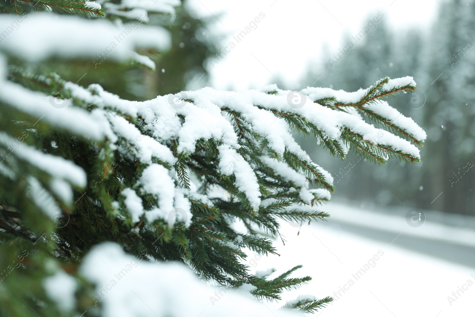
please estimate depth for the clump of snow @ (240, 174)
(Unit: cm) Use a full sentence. The distance from the camera to the clump of snow @ (240, 174) is 60.1 cm.
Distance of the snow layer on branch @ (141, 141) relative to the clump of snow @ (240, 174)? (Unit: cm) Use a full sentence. The distance from the clump of snow @ (240, 174) to the snow layer on branch @ (141, 141) is 18.3 cm.
